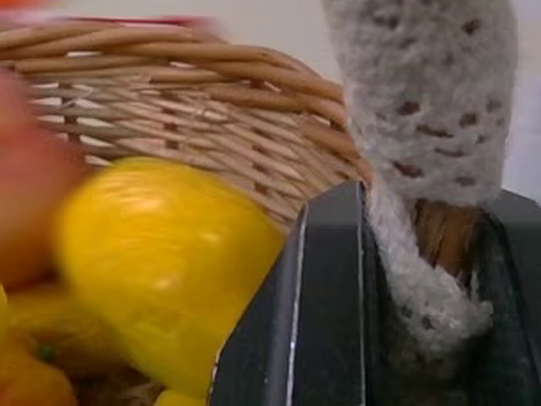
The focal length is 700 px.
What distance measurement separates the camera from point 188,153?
0.229 metres

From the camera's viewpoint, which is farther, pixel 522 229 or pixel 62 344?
pixel 62 344

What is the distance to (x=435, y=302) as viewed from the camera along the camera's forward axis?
6.7cm

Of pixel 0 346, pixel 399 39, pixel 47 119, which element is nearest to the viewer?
pixel 399 39

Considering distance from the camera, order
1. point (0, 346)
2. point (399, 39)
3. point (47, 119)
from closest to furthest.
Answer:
1. point (399, 39)
2. point (0, 346)
3. point (47, 119)

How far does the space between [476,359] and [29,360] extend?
0.482 feet

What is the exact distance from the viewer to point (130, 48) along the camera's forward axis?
0.229m

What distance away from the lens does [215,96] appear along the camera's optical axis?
0.219 m

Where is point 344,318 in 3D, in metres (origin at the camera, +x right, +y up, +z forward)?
(0.007, -0.010, 0.062)

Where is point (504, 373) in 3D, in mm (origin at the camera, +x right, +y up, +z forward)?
(21, -15, 62)

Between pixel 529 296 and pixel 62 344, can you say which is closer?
pixel 529 296

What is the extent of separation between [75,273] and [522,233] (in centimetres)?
13.8

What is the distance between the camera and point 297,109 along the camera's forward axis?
203mm

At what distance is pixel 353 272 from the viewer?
0.218ft

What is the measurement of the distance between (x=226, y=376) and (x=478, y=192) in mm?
29

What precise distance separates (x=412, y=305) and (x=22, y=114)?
6.69 inches

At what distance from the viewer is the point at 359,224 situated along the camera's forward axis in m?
0.073

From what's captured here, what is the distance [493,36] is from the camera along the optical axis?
0.061 metres

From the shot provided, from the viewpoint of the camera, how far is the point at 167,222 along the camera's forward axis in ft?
0.566

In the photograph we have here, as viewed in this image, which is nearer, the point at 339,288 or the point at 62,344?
the point at 339,288

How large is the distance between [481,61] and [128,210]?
0.130 meters

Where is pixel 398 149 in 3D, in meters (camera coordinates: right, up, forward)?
(0.012, 0.005, 0.064)

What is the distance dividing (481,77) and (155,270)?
0.119 meters
